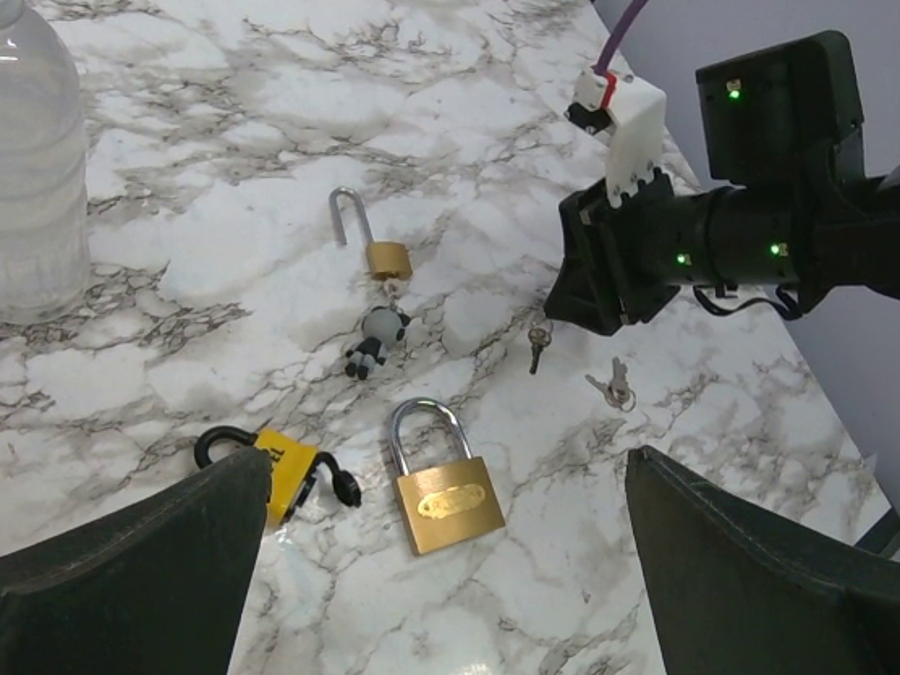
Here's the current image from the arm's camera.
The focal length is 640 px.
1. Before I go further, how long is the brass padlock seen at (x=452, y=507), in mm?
approx. 102 millimeters
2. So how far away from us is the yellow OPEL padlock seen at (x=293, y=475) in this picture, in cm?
approx. 35.4 centimeters
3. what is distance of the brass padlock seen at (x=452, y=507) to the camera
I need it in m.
approx. 0.408 meters
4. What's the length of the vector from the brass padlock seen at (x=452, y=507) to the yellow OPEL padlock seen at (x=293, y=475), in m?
approx. 0.106 meters
